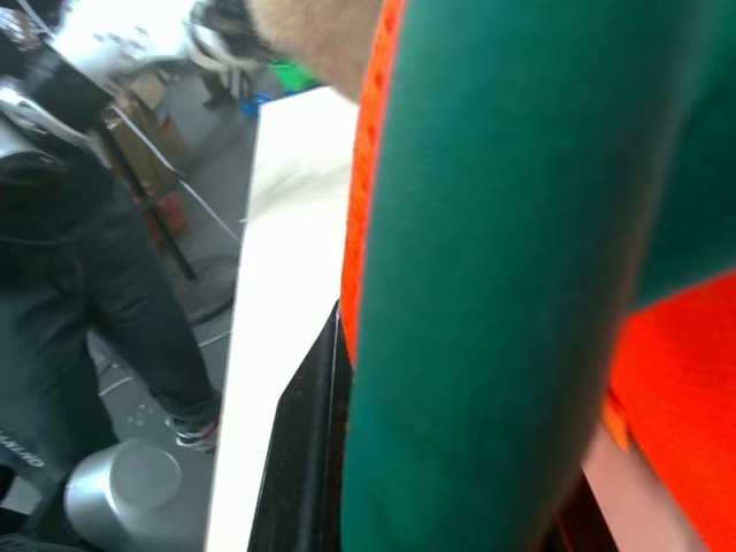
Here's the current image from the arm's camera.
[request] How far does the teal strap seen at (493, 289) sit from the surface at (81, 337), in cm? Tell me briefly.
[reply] approx 73.4 cm
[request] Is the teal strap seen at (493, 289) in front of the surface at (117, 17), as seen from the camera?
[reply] Yep.
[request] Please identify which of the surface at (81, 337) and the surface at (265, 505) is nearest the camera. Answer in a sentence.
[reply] That would be the surface at (265, 505).
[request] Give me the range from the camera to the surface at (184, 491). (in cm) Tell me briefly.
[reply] Depth: 38.8 cm.
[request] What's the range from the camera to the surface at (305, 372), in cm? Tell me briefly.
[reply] Roughly 7.2 cm from the viewpoint.
